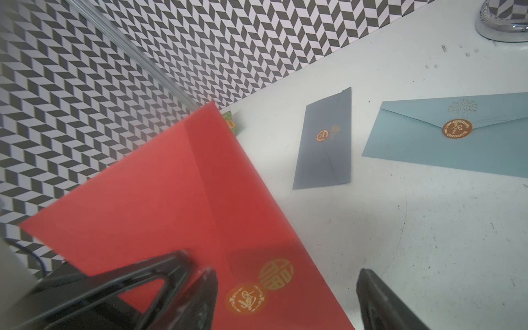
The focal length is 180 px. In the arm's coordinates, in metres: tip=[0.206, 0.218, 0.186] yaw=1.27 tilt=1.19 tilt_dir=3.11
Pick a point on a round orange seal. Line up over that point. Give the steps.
Round orange seal: at (246, 299)
Where the gripper would land: (361, 301)
Gap right in the image: about -0.042 m
Gap up in the image: about -0.007 m
Image right, in the arm's axes = (cos(yaw), sin(yaw)) = (cos(1.27), sin(1.27)) = (0.296, 0.955)
Image up, in the arm's axes = (-sin(yaw), cos(yaw)) = (-0.955, 0.296)
Move = gap right * image right + gap up * image up = -0.042 * (0.296, 0.955) + (-0.007) * (-0.955, 0.296) = (-0.006, -0.042) m
New position = tip + move = (0.206, 0.218) + (-0.006, -0.042) = (0.200, 0.176) m
Length of the move = sqrt((-0.006)^2 + (-0.042)^2) = 0.042 m
Lined up before the move (within 0.02 m)? 0.042 >= 0.02, so no
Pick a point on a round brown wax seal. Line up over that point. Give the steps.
Round brown wax seal: at (457, 128)
Where the gripper would land: (361, 301)
Gap right in the image: about 0.166 m
Gap up in the image: about 0.173 m
Image right, in the arm's axes = (cos(yaw), sin(yaw)) = (cos(1.27), sin(1.27)) = (0.296, 0.955)
Image up, in the arm's axes = (-sin(yaw), cos(yaw)) = (-0.955, 0.296)
Move = gap right * image right + gap up * image up = 0.166 * (0.296, 0.955) + 0.173 * (-0.955, 0.296) = (-0.116, 0.210) m
New position = tip + move = (0.206, 0.218) + (-0.116, 0.210) = (0.090, 0.428) m
Length of the move = sqrt((-0.116)^2 + 0.210^2) = 0.240 m
Lined up before the move (within 0.02 m)? 0.240 >= 0.02, so no
